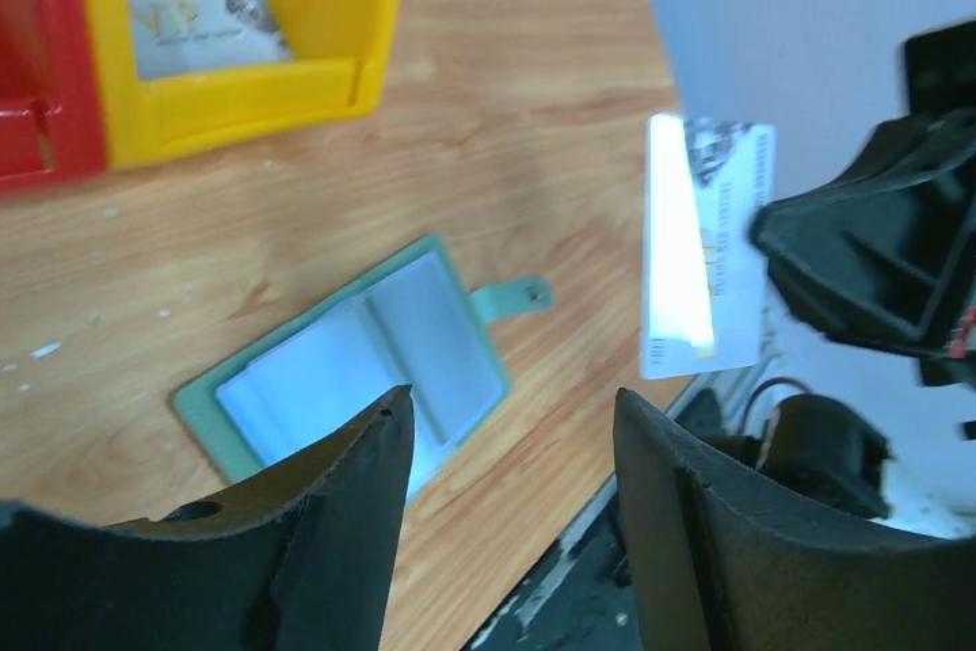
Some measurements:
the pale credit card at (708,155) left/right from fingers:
Right 0.063 m
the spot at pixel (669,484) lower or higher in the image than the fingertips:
Lower
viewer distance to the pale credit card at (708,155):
0.189 m
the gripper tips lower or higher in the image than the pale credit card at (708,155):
Lower
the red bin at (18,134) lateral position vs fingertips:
Left 0.139 m
